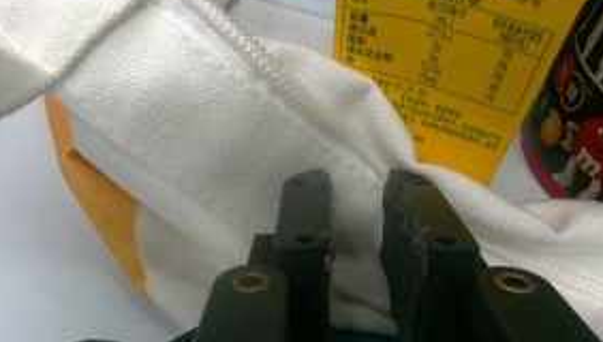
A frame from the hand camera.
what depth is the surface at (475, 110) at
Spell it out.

Ten centimetres

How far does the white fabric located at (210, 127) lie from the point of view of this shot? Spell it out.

Nine centimetres

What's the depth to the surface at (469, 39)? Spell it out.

Nine centimetres

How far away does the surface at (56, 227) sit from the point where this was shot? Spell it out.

Thirteen centimetres

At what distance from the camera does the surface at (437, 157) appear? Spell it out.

Eleven centimetres

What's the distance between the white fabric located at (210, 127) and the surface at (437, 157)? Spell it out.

Five centimetres

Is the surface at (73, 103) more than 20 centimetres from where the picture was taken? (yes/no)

No

